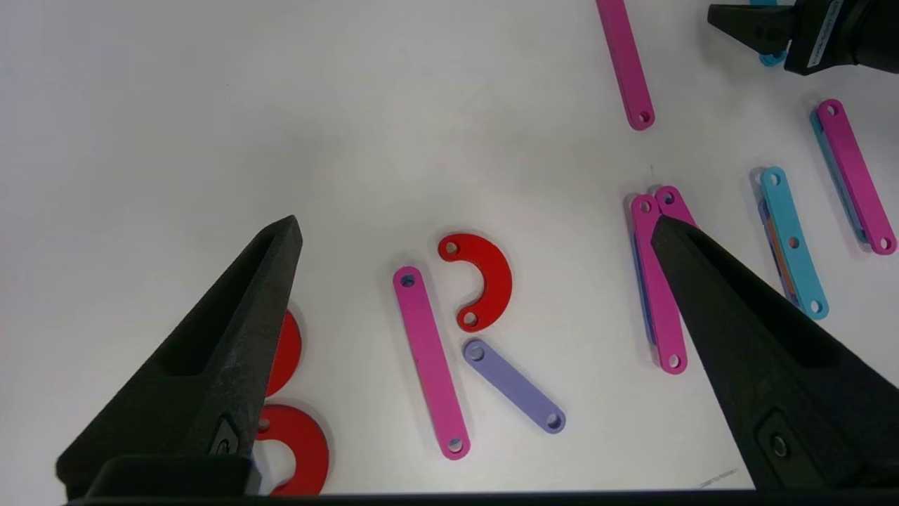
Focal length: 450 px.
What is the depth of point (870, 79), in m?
0.374
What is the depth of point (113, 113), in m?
0.304
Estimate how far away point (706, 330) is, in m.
0.101
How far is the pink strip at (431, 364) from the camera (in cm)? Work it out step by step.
Actual size ~ 13.2 cm
Edges: (403, 267), (458, 458)
Size in the image = sqrt((458 - 403)**2 + (458 - 267)**2) = 199 px
Distance from the camera = focal length * actual size / size in the image = 450 * 13.2 / 199 = 29.8 cm
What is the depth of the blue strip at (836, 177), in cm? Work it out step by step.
Actual size ~ 11.2 cm
Edges: (811, 113), (863, 243)
Size in the image = sqrt((863 - 811)**2 + (243 - 113)**2) = 140 px
Distance from the camera = focal length * actual size / size in the image = 450 * 11.2 / 140 = 36.0 cm
